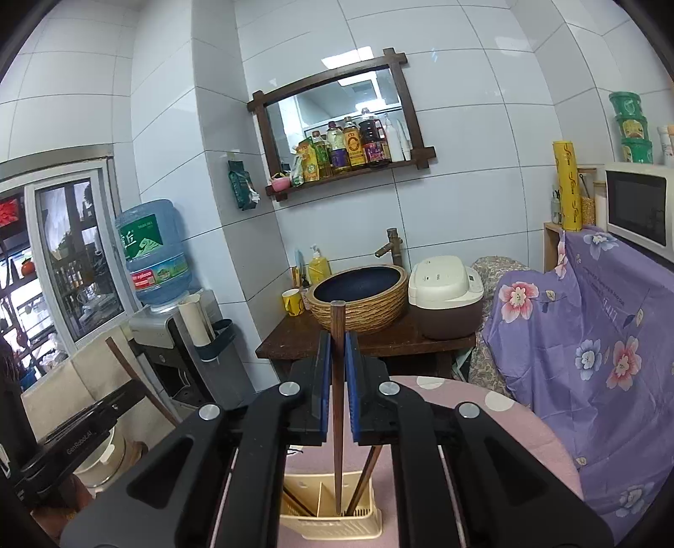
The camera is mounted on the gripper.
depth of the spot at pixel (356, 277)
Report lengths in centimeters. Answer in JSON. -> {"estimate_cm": 112.7}
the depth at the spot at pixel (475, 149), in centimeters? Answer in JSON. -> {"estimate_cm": 91.4}
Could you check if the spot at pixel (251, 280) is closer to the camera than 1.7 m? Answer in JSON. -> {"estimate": true}
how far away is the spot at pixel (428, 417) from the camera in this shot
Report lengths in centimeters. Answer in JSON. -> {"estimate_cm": 6.1}
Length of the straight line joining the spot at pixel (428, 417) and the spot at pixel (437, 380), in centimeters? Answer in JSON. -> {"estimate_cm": 61.4}
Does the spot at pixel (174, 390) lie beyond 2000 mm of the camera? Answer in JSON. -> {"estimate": false}
